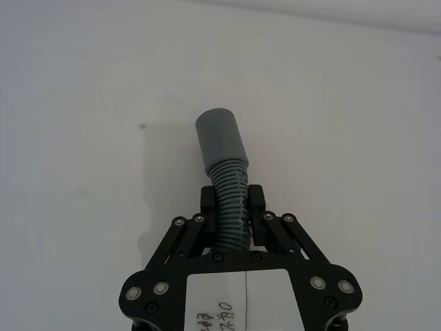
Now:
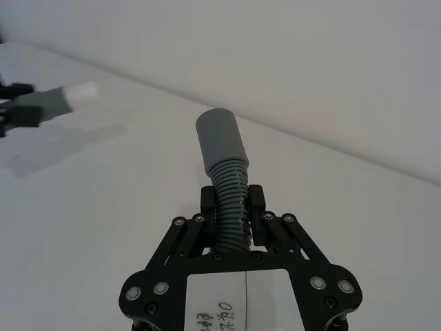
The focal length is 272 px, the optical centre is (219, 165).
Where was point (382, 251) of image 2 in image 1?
[361, 133]
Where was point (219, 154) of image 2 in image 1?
moved
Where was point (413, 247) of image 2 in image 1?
[393, 123]
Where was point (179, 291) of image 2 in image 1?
on the gripper
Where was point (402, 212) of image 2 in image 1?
[380, 85]
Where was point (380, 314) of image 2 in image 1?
[362, 203]
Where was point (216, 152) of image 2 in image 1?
moved
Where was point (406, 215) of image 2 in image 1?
[384, 88]
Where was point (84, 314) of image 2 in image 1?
out of view
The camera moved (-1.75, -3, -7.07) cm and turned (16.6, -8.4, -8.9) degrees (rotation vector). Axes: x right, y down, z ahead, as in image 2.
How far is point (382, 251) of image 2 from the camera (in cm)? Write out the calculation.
In image 1: (361, 133)
Lens distortion: small
Corrected for the turn = (361, 133) rotated by (-16.6, 8.4, 8.9) degrees = (417, 242)
Disparity in x = 417 - 382 = 35 px
Pixels from centre = 417 - 219 = 198 px
Depth = (focal length * move right - pixels from centre * move ahead) / disparity = (272 * (-1.75) - 198 * (-7.07)) / 35 = (-476 - (-1399.86)) / 35 = 923.86 / 35 = 26.4 cm
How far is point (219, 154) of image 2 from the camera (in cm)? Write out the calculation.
In image 1: it moved, so can't triangulate
Depth ~ 17.7 cm
